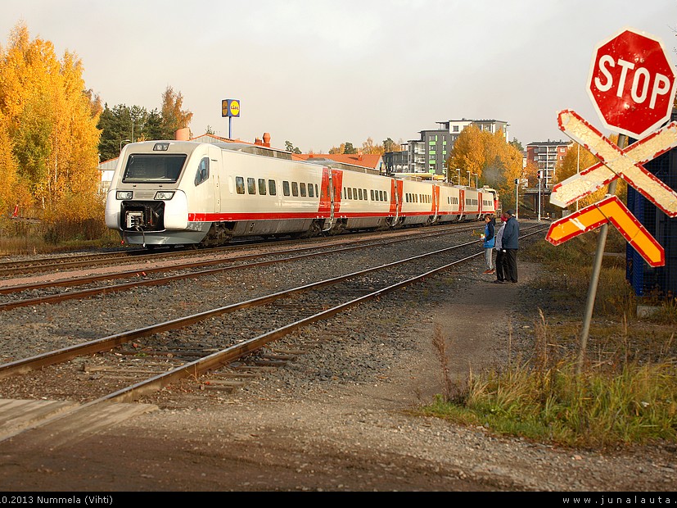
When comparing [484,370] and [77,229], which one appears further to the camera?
[77,229]

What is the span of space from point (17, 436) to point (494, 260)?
812 inches

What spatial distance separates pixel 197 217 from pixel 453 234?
24475 mm

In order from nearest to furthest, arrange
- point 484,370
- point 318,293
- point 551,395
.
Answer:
point 551,395, point 484,370, point 318,293

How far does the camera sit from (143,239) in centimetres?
2176

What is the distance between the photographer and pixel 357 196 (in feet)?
128

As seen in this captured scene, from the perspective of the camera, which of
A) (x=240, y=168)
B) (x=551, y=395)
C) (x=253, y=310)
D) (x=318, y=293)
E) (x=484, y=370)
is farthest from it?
(x=240, y=168)

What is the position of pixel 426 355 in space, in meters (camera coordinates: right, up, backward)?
(1.06, -1.22, -9.05)

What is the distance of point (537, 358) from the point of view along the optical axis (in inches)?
273

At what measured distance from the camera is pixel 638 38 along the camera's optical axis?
18.9 ft

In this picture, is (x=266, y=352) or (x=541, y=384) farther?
(x=266, y=352)

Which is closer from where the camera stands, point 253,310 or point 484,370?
point 484,370

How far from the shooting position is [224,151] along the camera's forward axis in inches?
943

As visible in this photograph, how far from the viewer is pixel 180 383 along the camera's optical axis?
7160 mm

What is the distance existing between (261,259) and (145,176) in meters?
4.18

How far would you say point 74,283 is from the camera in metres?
14.6

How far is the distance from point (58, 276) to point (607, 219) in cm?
1322

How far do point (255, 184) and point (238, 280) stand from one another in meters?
10.3

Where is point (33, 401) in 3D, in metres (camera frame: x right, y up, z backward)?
(-2.55, -1.24, -6.31)

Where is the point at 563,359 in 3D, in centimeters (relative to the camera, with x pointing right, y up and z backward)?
(225, -105, -752)

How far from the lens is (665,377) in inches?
269

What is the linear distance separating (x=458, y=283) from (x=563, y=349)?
27.8 ft

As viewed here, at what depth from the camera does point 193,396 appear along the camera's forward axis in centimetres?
671
